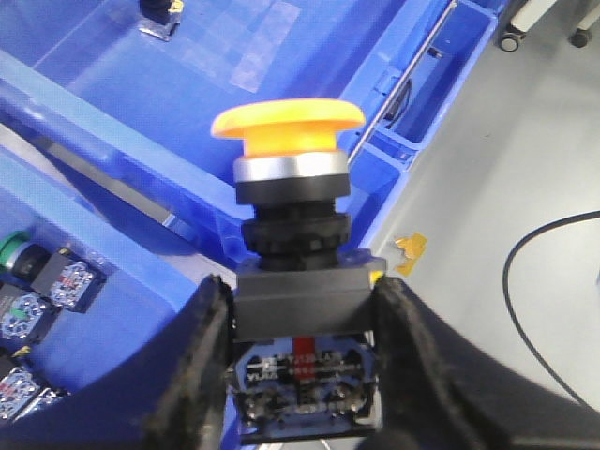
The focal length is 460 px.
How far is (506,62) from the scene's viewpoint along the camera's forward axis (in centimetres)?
148.7

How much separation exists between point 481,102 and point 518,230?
0.42 meters

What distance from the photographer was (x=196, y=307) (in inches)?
3.73

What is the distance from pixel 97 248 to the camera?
26.4 cm

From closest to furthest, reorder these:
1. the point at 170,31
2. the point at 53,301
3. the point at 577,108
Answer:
the point at 53,301
the point at 170,31
the point at 577,108

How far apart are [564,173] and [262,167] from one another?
1.41 metres

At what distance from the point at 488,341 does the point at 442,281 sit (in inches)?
6.75

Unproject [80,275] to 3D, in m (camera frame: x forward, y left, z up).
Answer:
(0.359, 0.170, -0.054)

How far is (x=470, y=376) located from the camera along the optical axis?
0.07 meters

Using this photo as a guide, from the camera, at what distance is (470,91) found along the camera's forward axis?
143.3 cm

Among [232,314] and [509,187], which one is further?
[509,187]

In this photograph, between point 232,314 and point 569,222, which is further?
point 569,222

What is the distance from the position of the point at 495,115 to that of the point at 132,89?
121.1cm

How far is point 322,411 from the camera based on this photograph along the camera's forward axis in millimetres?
112

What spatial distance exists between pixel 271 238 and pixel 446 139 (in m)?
1.33

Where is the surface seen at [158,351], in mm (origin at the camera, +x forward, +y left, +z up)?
(78, 24, -25)

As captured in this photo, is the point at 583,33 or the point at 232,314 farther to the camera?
the point at 583,33

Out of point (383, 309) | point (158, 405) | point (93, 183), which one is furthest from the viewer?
point (93, 183)

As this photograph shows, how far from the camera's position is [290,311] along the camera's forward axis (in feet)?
0.36

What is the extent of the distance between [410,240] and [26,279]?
1002 millimetres

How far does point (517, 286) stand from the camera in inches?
45.61

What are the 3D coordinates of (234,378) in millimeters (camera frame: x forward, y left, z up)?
(109, 15, -40)

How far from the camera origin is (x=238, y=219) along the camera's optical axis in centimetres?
27.1
